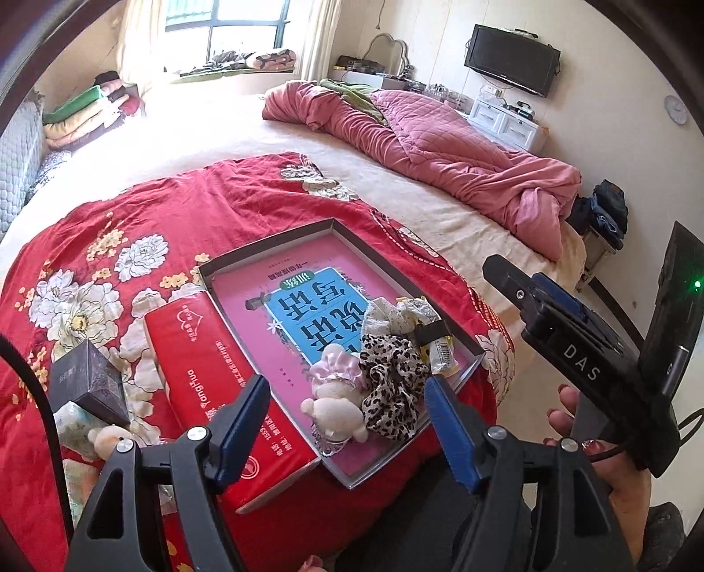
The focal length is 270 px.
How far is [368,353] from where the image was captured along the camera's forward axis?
0.851 ft

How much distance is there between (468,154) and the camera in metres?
0.667

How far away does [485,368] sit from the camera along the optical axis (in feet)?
1.022

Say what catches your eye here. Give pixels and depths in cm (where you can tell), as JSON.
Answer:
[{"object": "white lace scrunchie", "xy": [380, 315]}, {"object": "red floral blanket", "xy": [185, 211], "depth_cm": 42.9}, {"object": "shallow grey box lid", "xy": [273, 240], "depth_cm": 36.4}, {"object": "dark box", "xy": [86, 378]}, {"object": "yellow snack packet", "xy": [435, 347], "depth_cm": 27.2}, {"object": "red tissue pack", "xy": [219, 378], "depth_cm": 17.5}]

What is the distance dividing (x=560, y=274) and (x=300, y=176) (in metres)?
0.701

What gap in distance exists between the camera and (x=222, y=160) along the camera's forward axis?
55.6cm

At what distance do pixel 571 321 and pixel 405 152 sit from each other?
731mm

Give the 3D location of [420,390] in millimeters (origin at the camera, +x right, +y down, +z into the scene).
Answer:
(69, 80, 249)

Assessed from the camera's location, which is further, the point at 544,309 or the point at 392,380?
the point at 392,380

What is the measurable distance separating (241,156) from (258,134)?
241 millimetres

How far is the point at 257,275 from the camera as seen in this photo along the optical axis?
0.345m

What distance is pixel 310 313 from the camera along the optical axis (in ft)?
1.069

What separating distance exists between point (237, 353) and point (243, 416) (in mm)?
117

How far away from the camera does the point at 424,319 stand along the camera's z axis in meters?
0.290

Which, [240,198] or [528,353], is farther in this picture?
[240,198]

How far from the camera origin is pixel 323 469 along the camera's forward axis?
0.218 metres

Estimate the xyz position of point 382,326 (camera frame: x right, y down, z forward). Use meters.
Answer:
(0.037, 0.021, 0.300)
